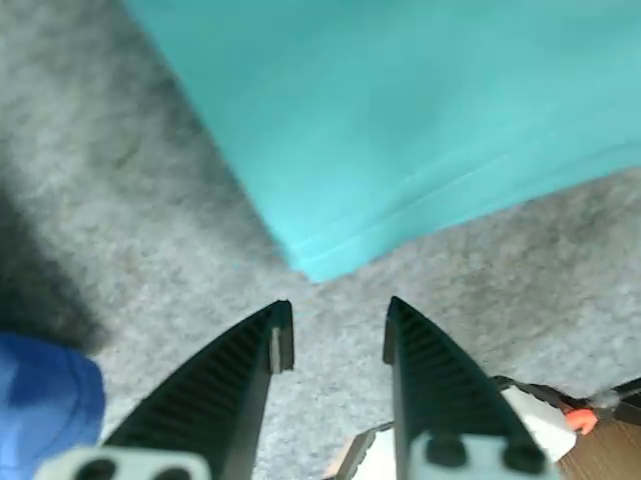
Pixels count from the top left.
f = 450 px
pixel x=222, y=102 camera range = 9 centimeters
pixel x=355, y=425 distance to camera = 19 centimeters
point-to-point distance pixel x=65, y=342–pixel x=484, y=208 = 13 centimeters
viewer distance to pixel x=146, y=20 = 8 centimeters
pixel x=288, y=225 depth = 12 centimeters
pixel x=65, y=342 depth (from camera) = 13 centimeters
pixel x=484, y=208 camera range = 13 centimeters
